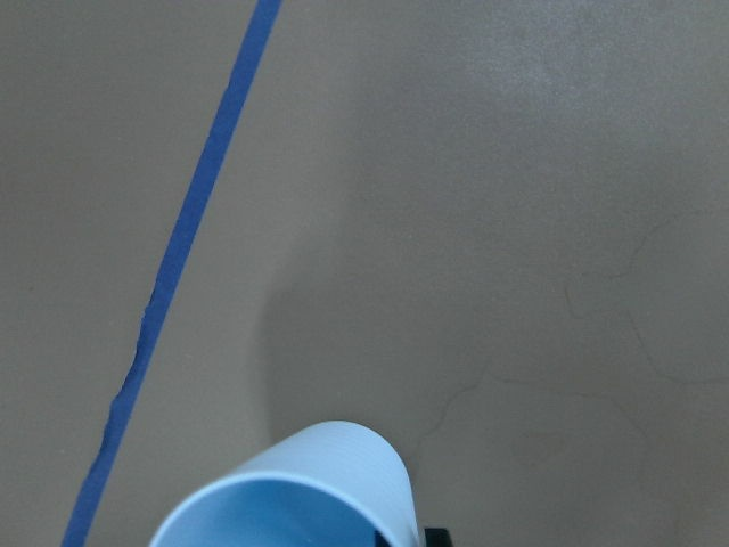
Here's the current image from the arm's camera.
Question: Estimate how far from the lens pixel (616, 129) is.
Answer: 20.4 centimeters

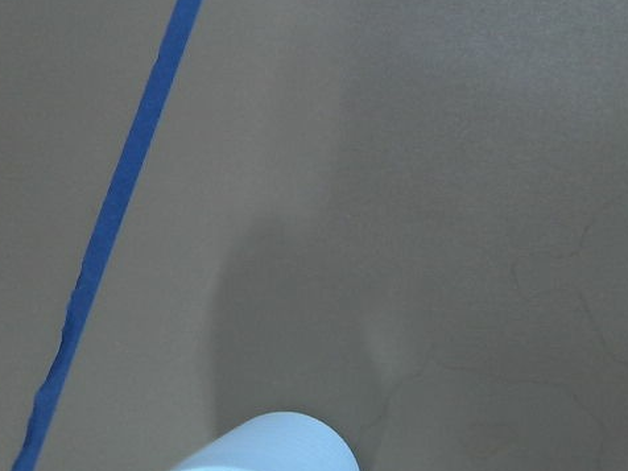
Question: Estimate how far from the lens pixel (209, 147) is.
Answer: 24.1 centimeters

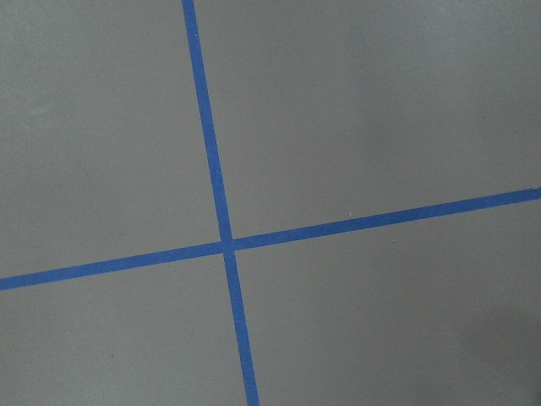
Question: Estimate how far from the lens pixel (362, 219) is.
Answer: 33.9 centimeters

